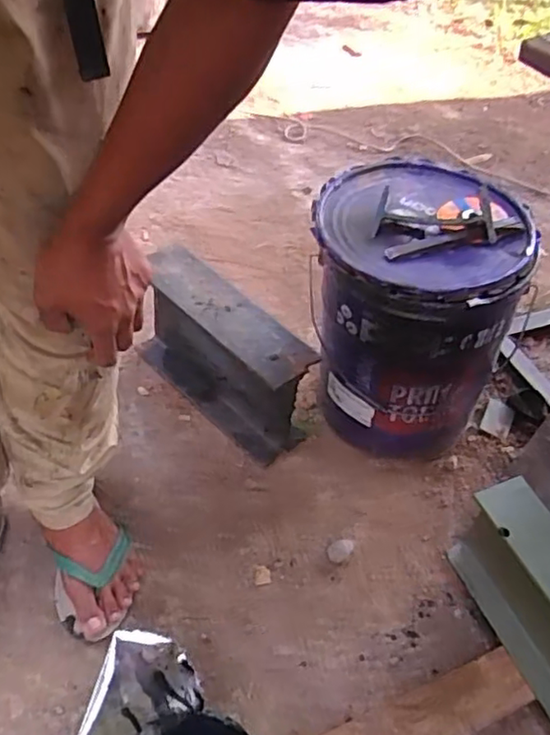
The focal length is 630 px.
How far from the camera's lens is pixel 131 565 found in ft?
2.846

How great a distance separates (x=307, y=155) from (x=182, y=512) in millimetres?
1181

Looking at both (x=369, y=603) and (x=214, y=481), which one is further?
(x=214, y=481)

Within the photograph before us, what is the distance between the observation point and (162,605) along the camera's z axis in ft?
2.768

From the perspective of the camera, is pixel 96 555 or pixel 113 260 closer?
pixel 113 260

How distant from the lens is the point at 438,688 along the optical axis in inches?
30.13

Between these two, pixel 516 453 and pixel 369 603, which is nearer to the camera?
pixel 369 603

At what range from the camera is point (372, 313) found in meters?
0.830

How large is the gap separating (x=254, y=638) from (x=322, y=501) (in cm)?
24.4

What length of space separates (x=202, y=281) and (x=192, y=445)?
0.271m

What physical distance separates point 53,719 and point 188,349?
58.8 centimetres

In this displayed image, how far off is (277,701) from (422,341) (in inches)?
19.55

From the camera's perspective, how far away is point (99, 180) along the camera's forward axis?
0.513 metres

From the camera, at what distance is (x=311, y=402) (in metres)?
1.125

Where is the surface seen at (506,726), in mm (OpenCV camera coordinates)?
(293, 454, 775)

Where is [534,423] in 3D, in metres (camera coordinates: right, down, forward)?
(0.445, 0.096, 1.067)

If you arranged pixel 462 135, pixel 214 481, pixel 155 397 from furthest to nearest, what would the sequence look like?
pixel 462 135, pixel 155 397, pixel 214 481

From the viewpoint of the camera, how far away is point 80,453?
781 mm

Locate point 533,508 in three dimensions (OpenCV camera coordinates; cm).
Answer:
(31.6, 17.1, 75.5)

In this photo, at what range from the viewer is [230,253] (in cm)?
145.2

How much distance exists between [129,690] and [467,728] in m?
0.423

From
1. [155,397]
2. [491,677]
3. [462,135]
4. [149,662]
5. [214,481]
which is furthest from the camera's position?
[462,135]

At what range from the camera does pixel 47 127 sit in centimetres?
51.0
